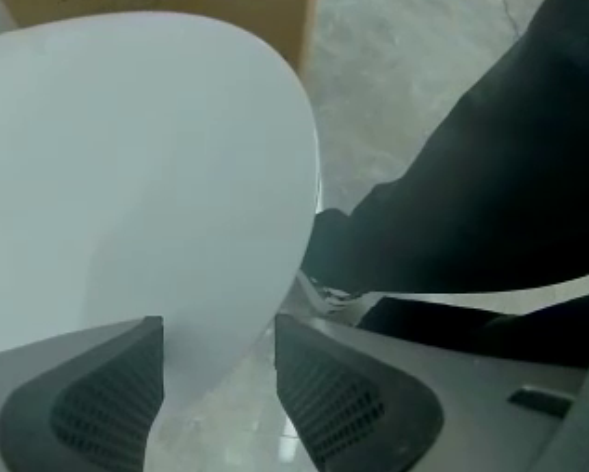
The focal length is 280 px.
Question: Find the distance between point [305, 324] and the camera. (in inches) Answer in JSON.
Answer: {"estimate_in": 4.0}

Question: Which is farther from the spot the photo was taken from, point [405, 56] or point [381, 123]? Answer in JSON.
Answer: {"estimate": "point [405, 56]"}

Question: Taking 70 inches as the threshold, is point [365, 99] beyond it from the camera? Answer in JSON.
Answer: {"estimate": false}

